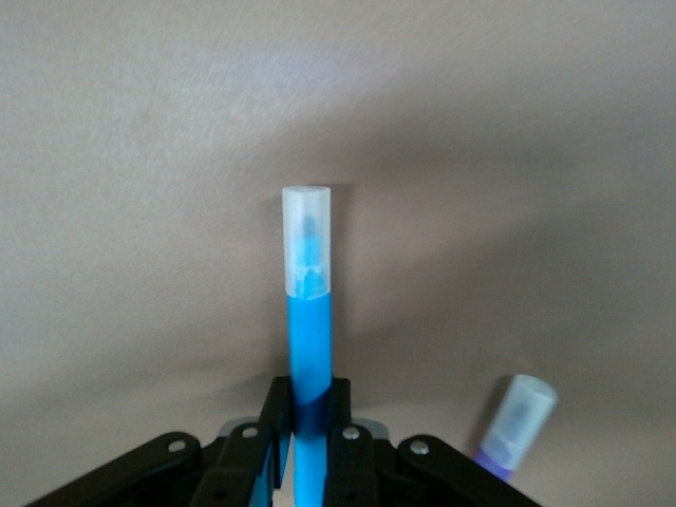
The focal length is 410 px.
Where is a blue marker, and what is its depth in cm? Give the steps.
Location: (306, 203)
Endpoints: (290, 347), (331, 346)
Apparent span = sqrt((331 - 290)^2 + (347 - 346)^2) = 41 px
True span: about 1.4 cm
Depth = focal length * true span / apparent span = 410 * 1.4 / 41 = 14.0 cm
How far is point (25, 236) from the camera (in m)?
0.15
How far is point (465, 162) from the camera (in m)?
0.14
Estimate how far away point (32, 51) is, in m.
0.13
